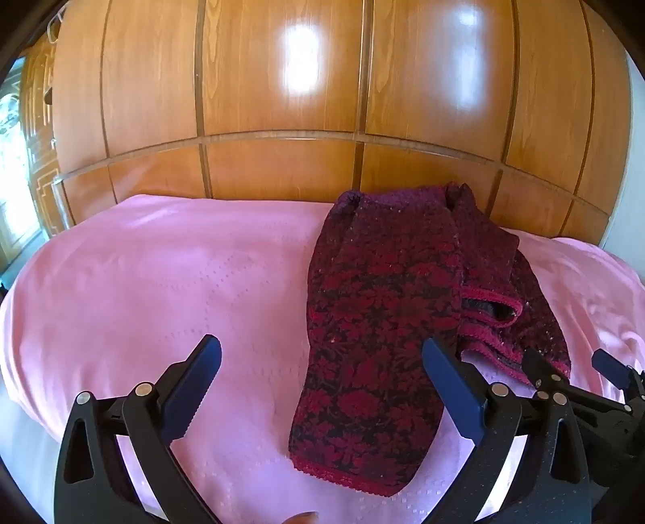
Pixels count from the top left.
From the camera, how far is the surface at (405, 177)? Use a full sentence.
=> The z-distance from the camera to the surface at (405, 177) is 567 mm.
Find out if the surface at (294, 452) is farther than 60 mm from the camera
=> Yes.
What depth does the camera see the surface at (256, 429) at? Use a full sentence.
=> The camera is separated from the surface at (256, 429) by 161 mm.
